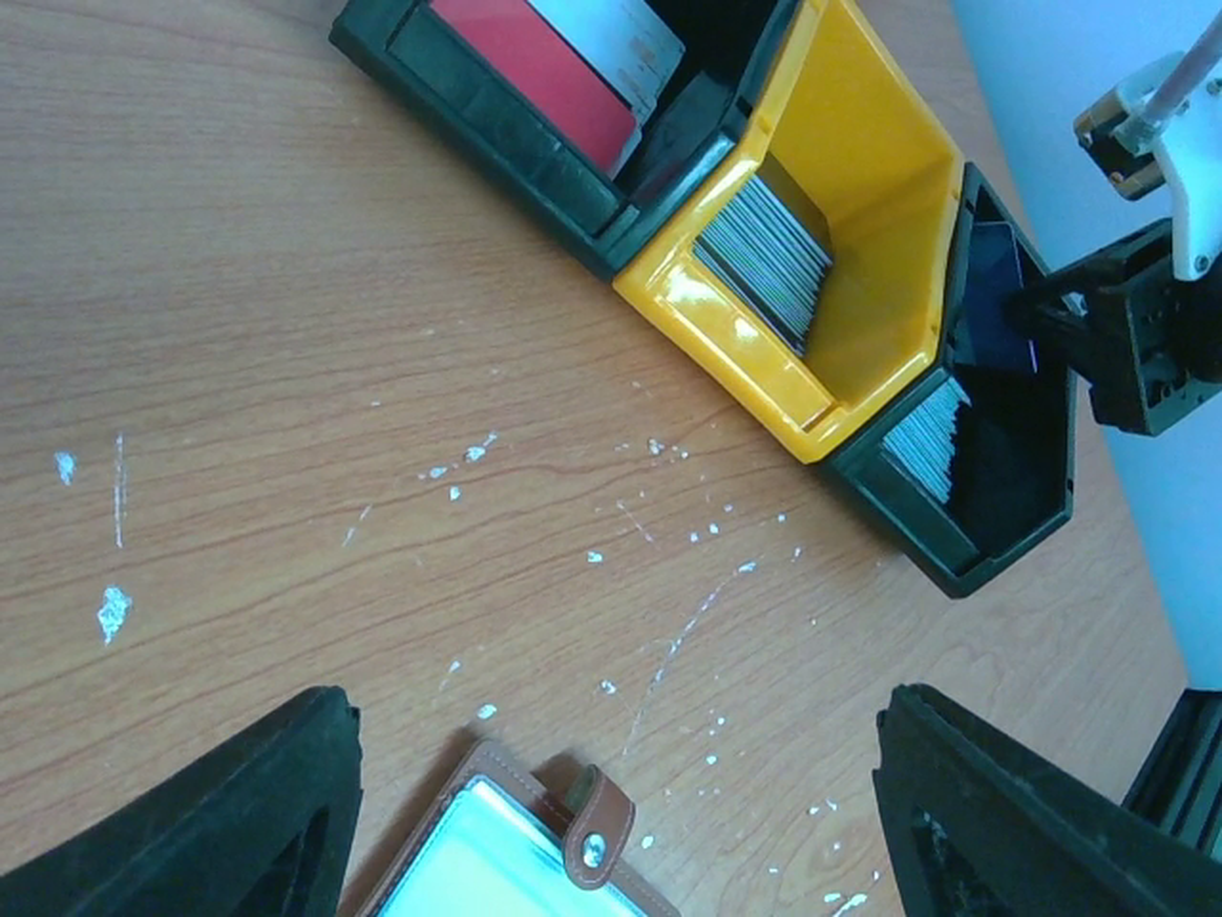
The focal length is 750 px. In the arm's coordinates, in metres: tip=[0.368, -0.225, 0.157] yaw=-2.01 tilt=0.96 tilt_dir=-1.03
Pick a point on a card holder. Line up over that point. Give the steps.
Card holder: pixel (493, 812)
Going straight down, the gripper lands at: (293, 718)
Error right in the image ≈ 0.058 m
Error up in the image ≈ -0.027 m
Image right, in the arm's axes = (cos(yaw), sin(yaw)) = (cos(-2.01), sin(-2.01)) = (-0.425, -0.905)
Image up, in the arm's axes = (-sin(yaw), cos(yaw)) = (0.905, -0.425)
Move = error right · image right + error up · image up = 0.058 · (-0.425, -0.905) + (-0.027) · (0.905, -0.425) = (-0.049, -0.041) m
Target = tip + move = (0.368, -0.225) + (-0.049, -0.041) = (0.319, -0.266) m
Distance to move = √((-0.049)² + (-0.041)²) = 0.064 m
Lined up before moving (within 0.02 m)? 0.064 ≥ 0.02, so no
